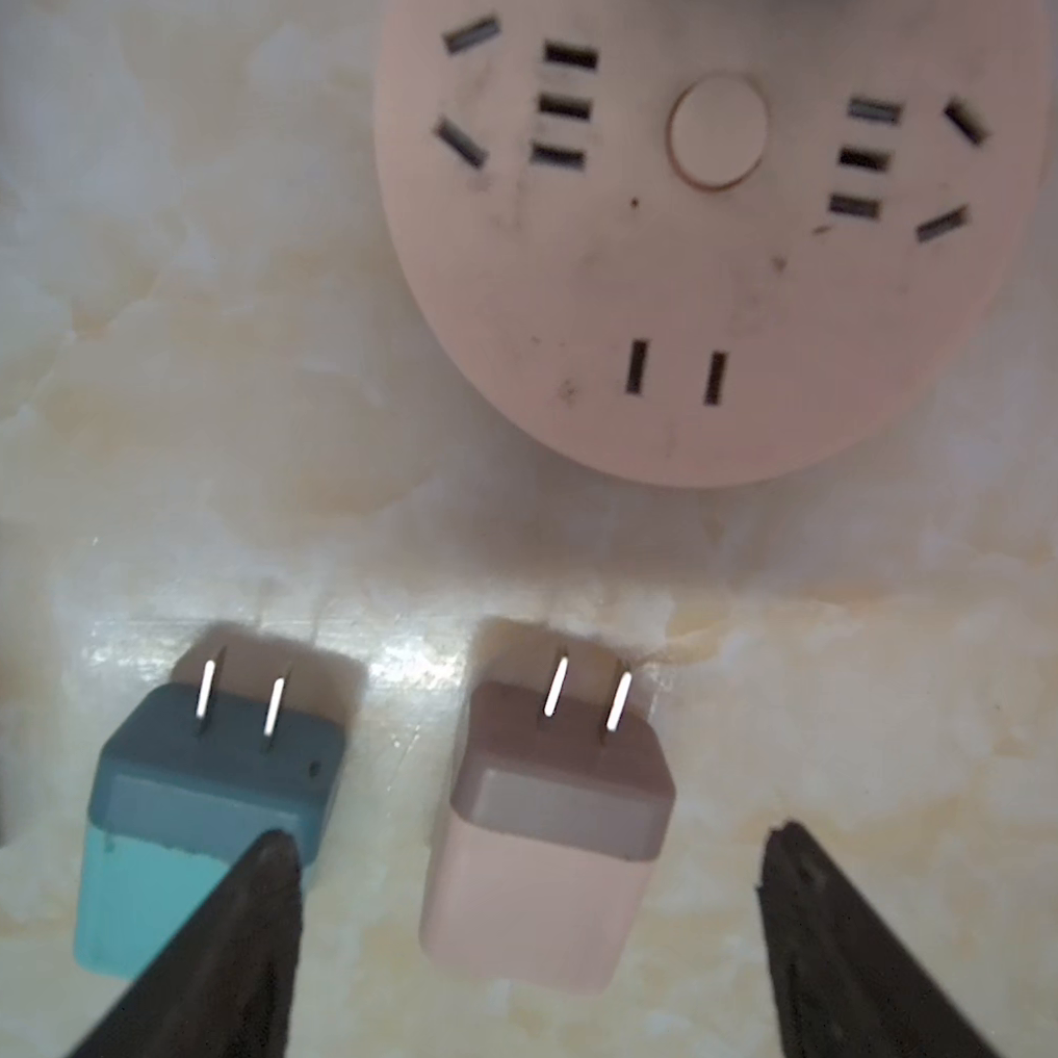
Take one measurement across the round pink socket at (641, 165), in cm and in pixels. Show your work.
Physical size: about 10.0 cm
Opposite edges: (376, 138), (1032, 207)
Size in the image = sqrt((1032 - 376)^2 + (207 - 138)^2) = 660 px
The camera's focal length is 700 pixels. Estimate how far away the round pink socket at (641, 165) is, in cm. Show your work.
Depth = focal length * physical size / size in the image = 700 * 10.0 / 660 = 10.6 cm
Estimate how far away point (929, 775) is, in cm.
16.1
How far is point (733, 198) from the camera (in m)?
0.104
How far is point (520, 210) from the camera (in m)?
0.103
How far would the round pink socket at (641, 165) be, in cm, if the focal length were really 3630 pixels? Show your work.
Depth = focal length * physical size / size in the image = 3630 * 10.0 / 660 = 55.0 cm
